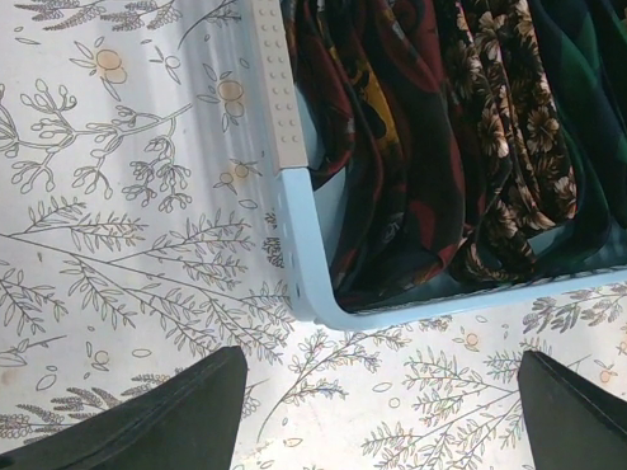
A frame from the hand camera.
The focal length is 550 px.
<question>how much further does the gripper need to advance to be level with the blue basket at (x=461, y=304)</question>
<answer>6.1 centimeters</answer>
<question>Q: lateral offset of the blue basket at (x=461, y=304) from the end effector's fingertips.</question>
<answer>Right: 3.1 centimeters</answer>
